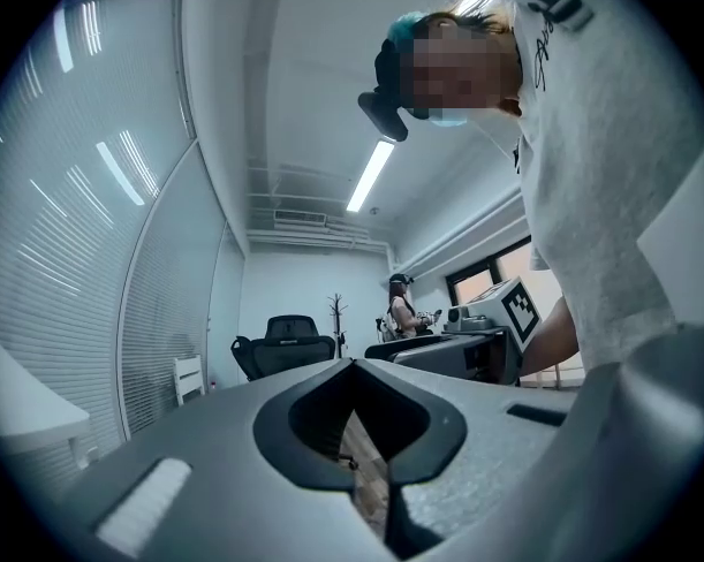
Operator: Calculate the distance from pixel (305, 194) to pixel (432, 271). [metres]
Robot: Around 2.822 m, point to point.
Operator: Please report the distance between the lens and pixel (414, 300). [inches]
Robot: I'd say 145.7 in.
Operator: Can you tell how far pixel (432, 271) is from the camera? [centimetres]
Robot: The depth is 308.4 cm.
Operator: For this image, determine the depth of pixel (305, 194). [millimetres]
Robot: Estimated at 3000 mm.
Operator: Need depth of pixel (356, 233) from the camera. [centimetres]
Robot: I'd estimate 370.3 cm.
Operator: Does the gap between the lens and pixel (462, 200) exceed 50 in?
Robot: Yes.
